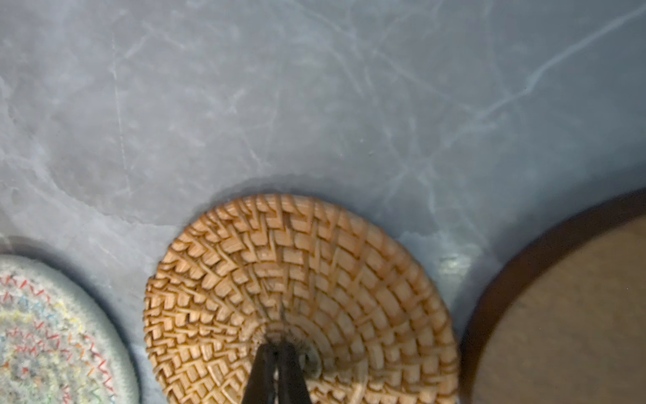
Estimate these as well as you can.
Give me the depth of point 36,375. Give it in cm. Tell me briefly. From the lens, point 36,375 is about 11.2 cm away.
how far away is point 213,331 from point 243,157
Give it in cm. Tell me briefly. From point 243,157 to point 213,331 it is 5.8 cm.
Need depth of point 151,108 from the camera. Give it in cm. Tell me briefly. Relative to the camera, point 151,108 sits at a depth of 8.6 cm.
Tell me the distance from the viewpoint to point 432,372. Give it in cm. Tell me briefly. The camera is separated from point 432,372 by 9.0 cm.
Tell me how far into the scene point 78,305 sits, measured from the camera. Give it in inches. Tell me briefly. The estimated depth of point 78,305 from the camera is 3.9 in.
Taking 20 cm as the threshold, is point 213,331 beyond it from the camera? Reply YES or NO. NO.
